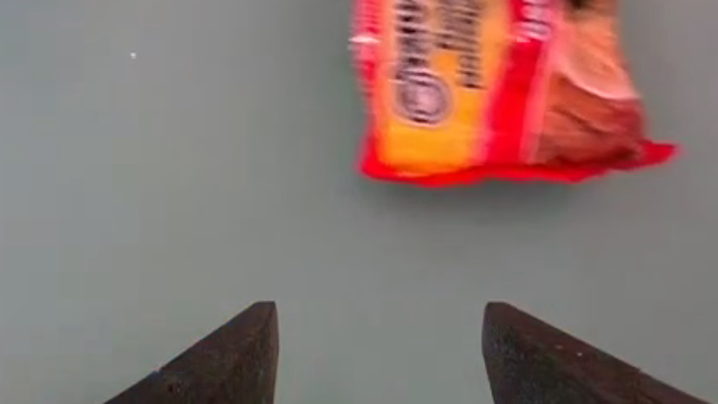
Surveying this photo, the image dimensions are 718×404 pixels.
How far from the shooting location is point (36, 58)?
0.19 meters

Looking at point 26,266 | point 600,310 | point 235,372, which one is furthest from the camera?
point 600,310

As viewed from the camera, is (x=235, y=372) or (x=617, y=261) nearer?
(x=235, y=372)

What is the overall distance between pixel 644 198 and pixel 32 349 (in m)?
0.24

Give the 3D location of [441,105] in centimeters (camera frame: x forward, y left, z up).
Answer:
(19.1, -2.8, 3.3)

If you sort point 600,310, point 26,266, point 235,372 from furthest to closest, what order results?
1. point 600,310
2. point 26,266
3. point 235,372

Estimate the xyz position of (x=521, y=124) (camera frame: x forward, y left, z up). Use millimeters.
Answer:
(194, -56, 27)

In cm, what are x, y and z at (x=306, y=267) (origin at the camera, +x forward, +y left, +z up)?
(19.3, 1.9, -2.4)

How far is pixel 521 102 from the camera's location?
19.6cm

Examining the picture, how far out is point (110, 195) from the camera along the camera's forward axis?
0.19m

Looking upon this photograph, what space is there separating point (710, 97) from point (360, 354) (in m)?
0.20

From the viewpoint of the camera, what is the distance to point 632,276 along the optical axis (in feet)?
0.72

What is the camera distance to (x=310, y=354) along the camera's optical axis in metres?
0.18

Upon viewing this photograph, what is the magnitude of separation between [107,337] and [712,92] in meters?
0.28

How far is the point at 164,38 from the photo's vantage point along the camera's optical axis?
0.21 metres

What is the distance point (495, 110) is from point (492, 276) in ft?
0.20

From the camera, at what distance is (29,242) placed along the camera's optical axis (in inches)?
6.90

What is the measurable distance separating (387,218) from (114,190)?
0.10 m

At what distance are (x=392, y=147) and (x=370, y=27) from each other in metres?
0.04

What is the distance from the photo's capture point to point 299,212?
0.20 meters

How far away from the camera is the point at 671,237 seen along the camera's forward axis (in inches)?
9.06

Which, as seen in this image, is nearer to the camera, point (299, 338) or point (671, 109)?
point (299, 338)
